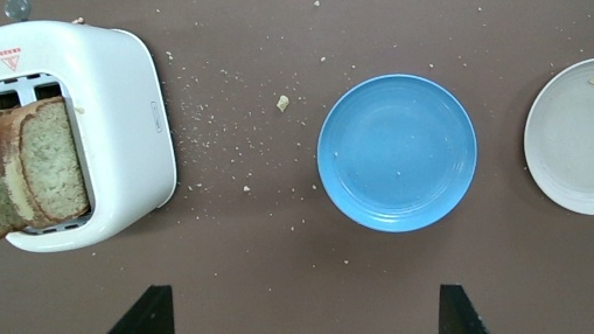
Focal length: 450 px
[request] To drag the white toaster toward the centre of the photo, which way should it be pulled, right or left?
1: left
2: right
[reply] 2: right
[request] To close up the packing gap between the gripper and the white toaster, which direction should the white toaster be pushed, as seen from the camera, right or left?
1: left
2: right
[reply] 2: right
